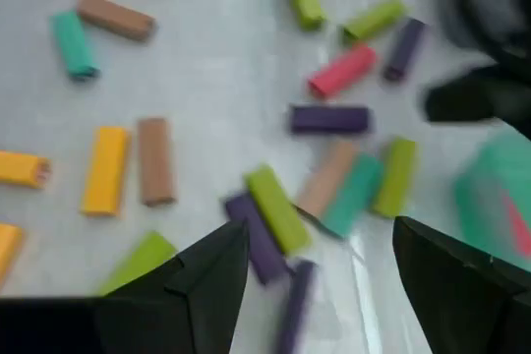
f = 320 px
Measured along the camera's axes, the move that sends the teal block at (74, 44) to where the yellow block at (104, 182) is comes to 54 mm to the right, 128 mm down and 43 mm back.
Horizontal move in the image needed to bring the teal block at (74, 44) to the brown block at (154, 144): right.
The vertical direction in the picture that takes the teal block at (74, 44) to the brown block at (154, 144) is down.
